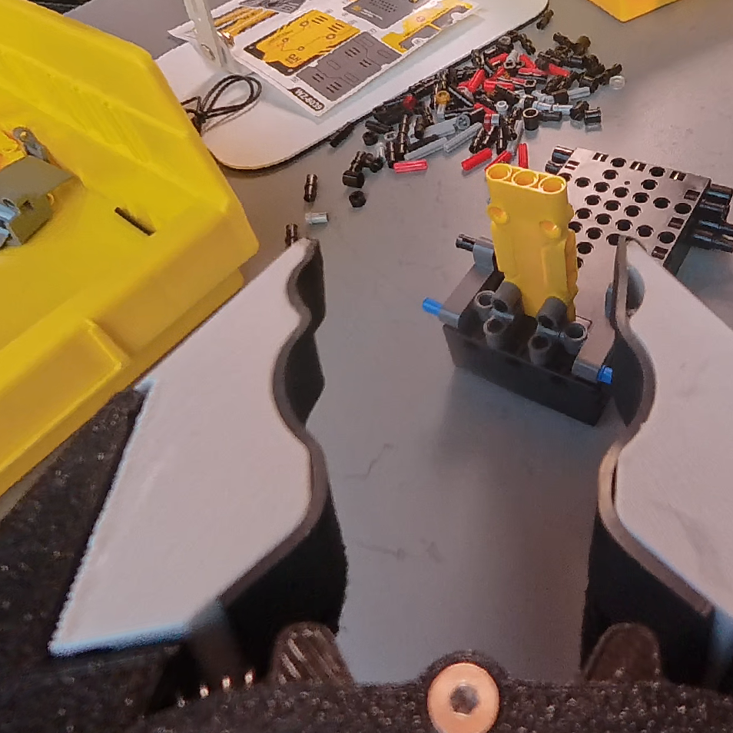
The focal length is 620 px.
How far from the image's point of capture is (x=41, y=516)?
0.083 meters

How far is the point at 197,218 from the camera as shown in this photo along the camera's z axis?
0.233 meters

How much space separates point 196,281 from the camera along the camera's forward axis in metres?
0.241

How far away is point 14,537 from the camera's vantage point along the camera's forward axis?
80 millimetres

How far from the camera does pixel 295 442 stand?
0.087m

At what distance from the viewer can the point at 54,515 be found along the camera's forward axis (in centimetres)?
8.2

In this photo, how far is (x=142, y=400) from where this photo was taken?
0.098m

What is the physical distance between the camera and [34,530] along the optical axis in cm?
8.1
